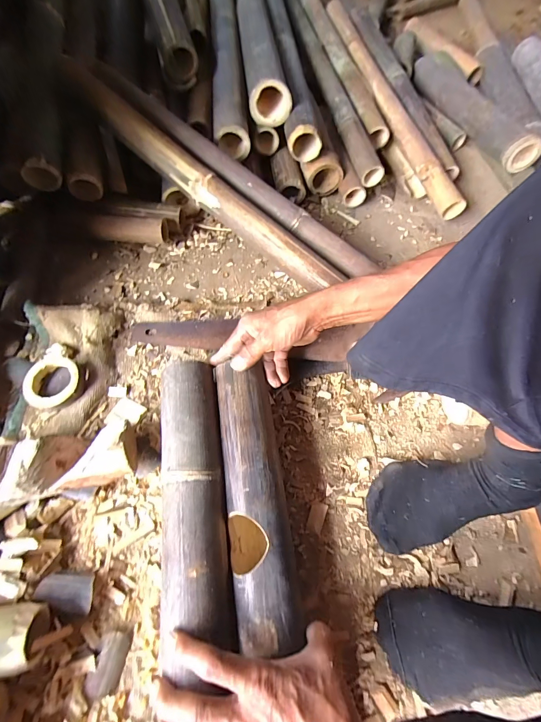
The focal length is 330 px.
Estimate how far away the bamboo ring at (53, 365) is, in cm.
48.6
